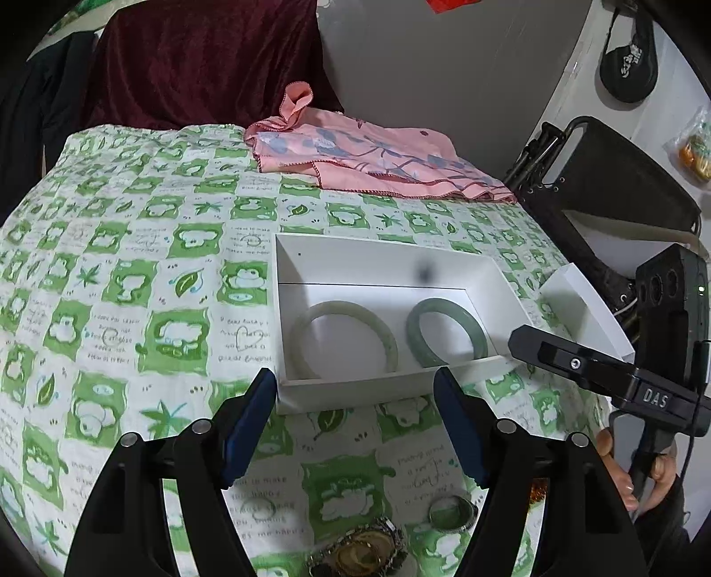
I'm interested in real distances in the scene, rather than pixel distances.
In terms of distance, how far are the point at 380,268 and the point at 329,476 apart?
144 mm

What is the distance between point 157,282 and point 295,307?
104 millimetres

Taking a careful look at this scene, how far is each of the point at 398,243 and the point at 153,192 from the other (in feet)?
0.844

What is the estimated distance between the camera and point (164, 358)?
0.127 metres

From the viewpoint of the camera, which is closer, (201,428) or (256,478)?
(201,428)

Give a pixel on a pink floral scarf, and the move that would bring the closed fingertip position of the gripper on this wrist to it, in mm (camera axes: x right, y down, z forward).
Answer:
[373,156], offset (26, -261, 249)

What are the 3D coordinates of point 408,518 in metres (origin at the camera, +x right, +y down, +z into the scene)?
(0.028, 0.117, 0.112)

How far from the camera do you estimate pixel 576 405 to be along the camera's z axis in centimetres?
19.7

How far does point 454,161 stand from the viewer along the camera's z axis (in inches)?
23.57

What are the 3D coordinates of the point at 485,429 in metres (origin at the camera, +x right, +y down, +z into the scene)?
(0.040, 0.040, 0.072)

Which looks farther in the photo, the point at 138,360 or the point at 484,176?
the point at 484,176

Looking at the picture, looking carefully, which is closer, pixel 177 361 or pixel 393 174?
pixel 177 361

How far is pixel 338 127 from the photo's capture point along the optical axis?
19.38 inches

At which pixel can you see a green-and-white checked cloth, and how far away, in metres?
(133,284), 0.147 metres

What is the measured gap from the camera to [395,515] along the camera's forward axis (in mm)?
112

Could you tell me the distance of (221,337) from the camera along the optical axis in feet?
0.490

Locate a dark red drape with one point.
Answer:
[200, 62]

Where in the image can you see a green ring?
(451, 512)

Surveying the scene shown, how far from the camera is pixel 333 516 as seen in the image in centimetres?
10.5

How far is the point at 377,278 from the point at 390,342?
0.172 feet

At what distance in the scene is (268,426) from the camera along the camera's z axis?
0.128 meters
